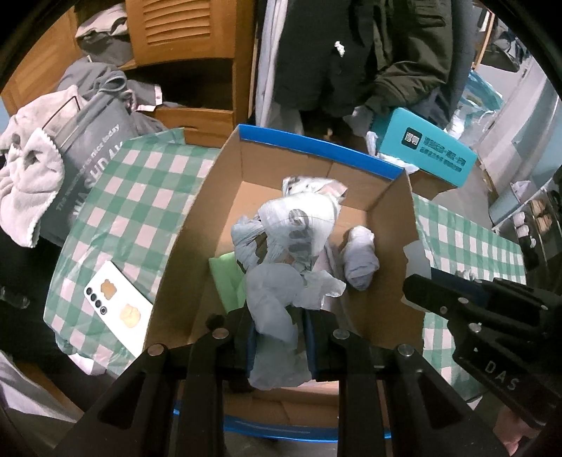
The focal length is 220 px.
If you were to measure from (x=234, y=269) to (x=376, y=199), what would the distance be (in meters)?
0.230

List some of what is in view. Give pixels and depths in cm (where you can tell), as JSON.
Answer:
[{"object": "wooden cabinet", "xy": [186, 35]}, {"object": "white phone", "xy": [118, 298], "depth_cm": 23.1}, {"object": "open cardboard box", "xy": [196, 224], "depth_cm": 20.3}]

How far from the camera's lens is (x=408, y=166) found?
483mm

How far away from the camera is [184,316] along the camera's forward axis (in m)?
0.206

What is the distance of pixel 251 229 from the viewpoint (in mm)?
111

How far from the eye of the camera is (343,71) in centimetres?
40.3

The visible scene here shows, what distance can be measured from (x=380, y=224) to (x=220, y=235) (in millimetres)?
228

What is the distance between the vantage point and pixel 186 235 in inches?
7.25

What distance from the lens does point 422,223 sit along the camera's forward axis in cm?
33.5

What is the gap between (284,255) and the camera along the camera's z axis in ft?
0.350

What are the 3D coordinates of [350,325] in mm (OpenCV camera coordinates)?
(84, 105, 231)

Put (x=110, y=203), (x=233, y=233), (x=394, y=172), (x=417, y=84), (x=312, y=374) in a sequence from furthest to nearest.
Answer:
(x=417, y=84), (x=110, y=203), (x=394, y=172), (x=233, y=233), (x=312, y=374)

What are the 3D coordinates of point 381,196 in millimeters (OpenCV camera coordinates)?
(152, -60, 293)

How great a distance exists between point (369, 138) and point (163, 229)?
20.25 inches

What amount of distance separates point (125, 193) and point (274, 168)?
0.267 metres

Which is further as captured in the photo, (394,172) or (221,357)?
(394,172)

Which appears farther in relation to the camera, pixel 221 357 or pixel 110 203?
pixel 110 203

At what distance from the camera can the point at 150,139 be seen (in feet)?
1.169
